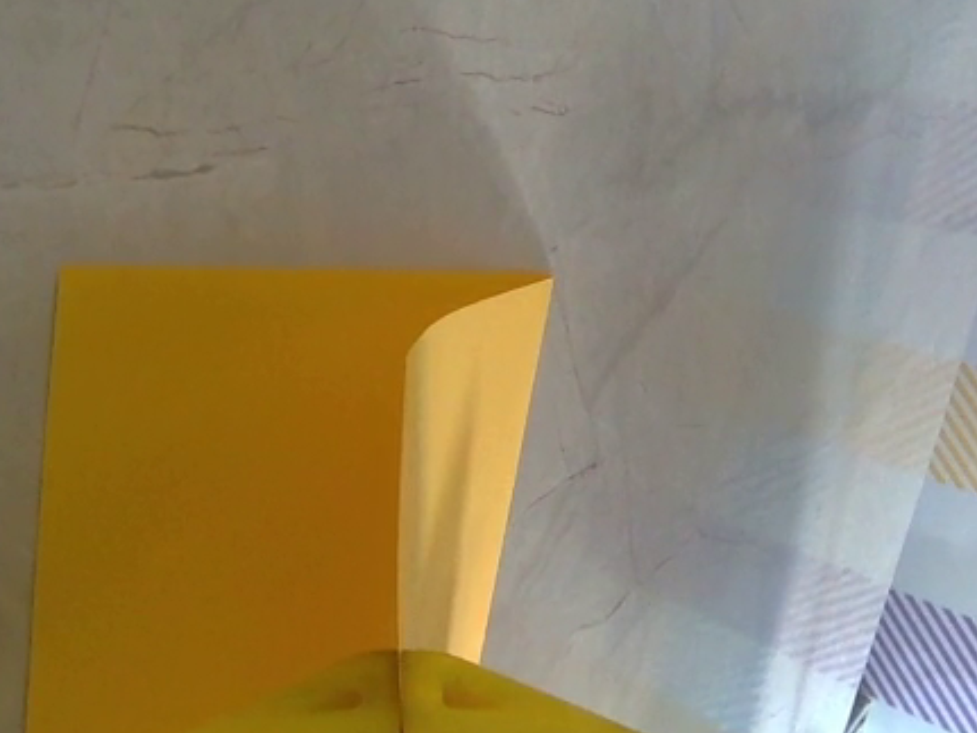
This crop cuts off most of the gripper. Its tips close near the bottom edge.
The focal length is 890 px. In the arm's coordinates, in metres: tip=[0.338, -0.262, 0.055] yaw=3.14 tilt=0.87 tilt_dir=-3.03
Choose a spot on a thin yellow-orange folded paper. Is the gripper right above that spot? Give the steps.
Thin yellow-orange folded paper: pixel (225, 475)
Spot straight below the gripper: (222, 596)
Error right in the image ≈ 0.002 m
Error up in the image ≈ 0.016 m
Image right, in the arm's axes = (cos(yaw), sin(yaw)) = (cos(3.14), sin(3.14)) = (-1.000, 0.002)
Image up, in the arm's axes = (-sin(yaw), cos(yaw)) = (-0.002, -1.000)
Move = error right × image right + error up × image up = 0.002 × (-1.000, 0.002) + 0.016 × (-0.002, -1.000) = (-0.002, -0.016) m
New position = tip + move = (0.338, -0.262) + (-0.002, -0.016) = (0.336, -0.278) m
Distance to move = √((-0.002)² + (-0.016)²) = 0.016 m
Lined up (within 0.02 m)? 0.016 < 0.02, so yes
